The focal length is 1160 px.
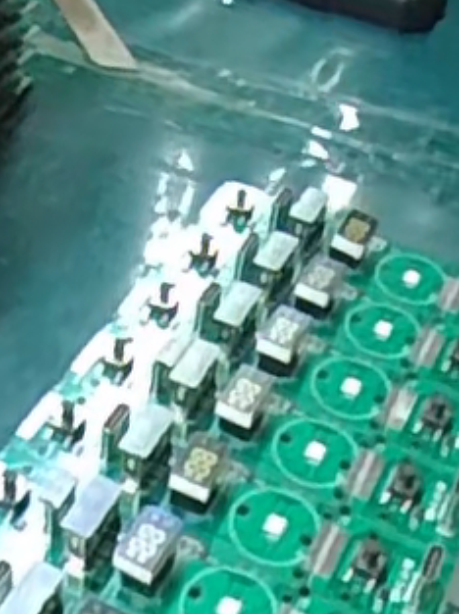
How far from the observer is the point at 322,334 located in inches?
11.05

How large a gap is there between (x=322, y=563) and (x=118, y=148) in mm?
262

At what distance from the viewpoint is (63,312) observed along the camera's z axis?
1.293 feet

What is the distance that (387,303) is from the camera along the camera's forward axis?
0.29m

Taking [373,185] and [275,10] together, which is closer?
[373,185]

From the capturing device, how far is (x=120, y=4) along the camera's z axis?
537 millimetres

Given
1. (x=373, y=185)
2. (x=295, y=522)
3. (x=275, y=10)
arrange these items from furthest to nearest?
(x=275, y=10) > (x=373, y=185) > (x=295, y=522)

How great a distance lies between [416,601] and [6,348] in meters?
0.19

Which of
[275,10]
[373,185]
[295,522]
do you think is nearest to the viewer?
[295,522]

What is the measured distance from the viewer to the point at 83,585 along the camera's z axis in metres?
0.23

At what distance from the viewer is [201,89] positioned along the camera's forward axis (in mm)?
495

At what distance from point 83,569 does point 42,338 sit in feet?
0.54

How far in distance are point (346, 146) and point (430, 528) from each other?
0.838 ft

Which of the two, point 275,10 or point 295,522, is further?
point 275,10

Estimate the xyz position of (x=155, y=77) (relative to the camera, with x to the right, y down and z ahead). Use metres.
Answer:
(-0.032, -0.100, 0.497)

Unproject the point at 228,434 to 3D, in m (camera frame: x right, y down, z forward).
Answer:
(0.000, 0.027, 0.254)

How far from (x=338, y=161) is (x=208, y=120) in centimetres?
5.7

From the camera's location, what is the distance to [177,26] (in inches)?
20.83

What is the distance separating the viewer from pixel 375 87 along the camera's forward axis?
0.50 m

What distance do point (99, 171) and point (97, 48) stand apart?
0.275ft

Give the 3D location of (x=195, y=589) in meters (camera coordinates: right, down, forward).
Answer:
(-0.007, 0.054, 0.228)

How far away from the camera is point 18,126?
46.7 cm
